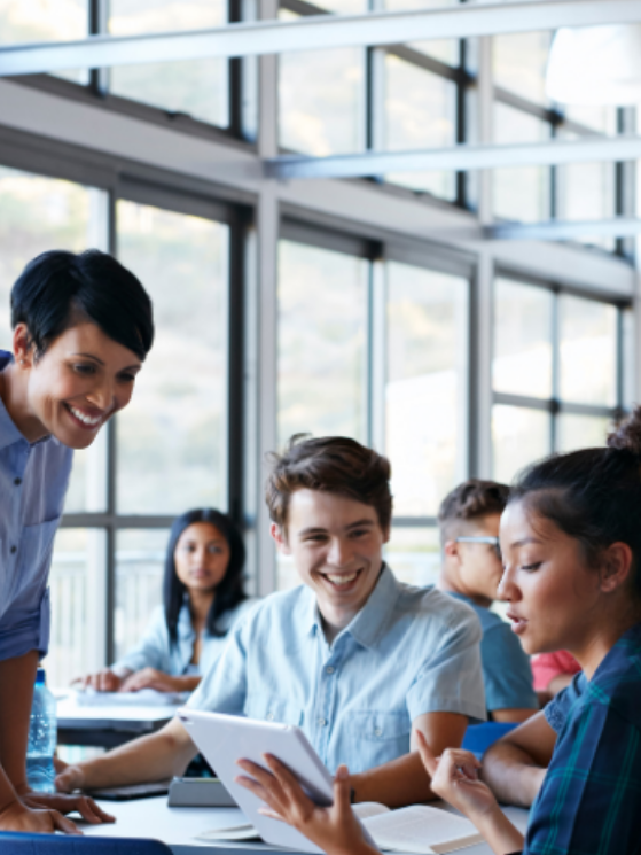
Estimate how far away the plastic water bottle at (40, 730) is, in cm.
283.8
